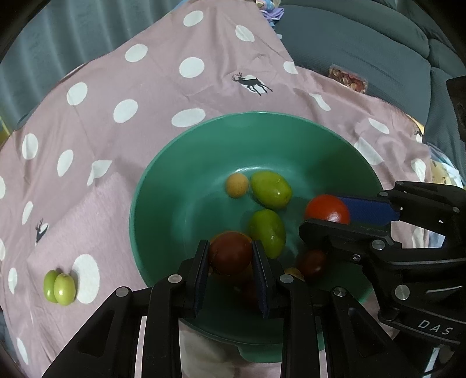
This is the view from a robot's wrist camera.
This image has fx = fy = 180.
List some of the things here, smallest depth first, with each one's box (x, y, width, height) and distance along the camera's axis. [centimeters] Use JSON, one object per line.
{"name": "small yellow round fruit", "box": [284, 267, 20, 14], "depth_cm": 13.7}
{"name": "green grape", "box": [249, 209, 37, 50], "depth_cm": 15.4}
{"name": "green grape", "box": [250, 171, 42, 39], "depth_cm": 17.8}
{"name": "green plastic bowl", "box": [130, 112, 252, 251], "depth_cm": 18.6}
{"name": "small yellow round fruit", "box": [225, 172, 24, 27], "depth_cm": 19.9}
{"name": "clear snack packet", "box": [329, 65, 39, 29], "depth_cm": 34.2}

